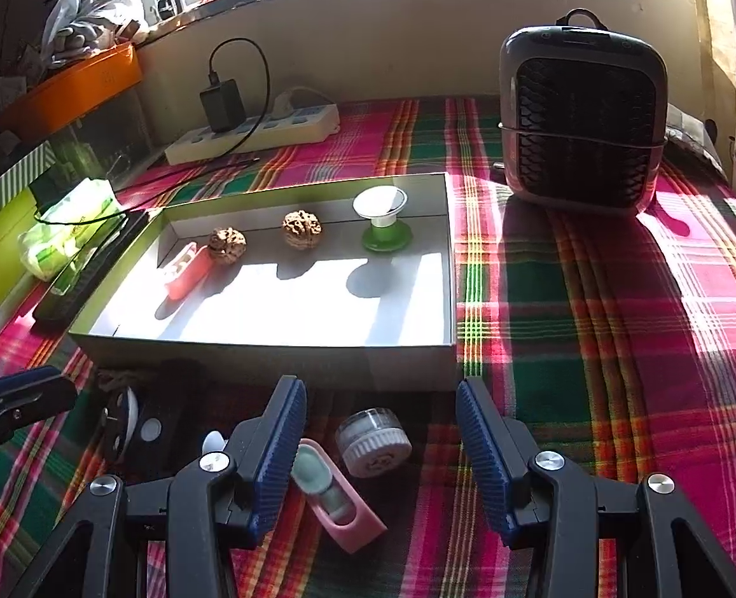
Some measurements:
Work out how far the pink case at pixel 340,497 is from the camera's viewpoint.
[a] 21 centimeters
[b] 13 centimeters
[c] 34 centimeters
b
Work out how far the dark fan heater at pixel 584,128 is from the camera's viewpoint.
[a] 40 centimeters
[b] 20 centimeters
[c] 5 centimeters
[d] 10 centimeters
b
Work out how far pixel 67,450 is from the camera's viewpoint.
[a] 32 centimeters
[b] 18 centimeters
b
Work out how far the white round jar at pixel 374,440 is from the camera's viewpoint.
[a] 14 centimeters
[b] 7 centimeters
[c] 10 centimeters
a
Work out how far pixel 553,208 is from the camera's viewpoint.
[a] 15 centimeters
[b] 26 centimeters
[c] 83 centimeters
[d] 46 centimeters
b
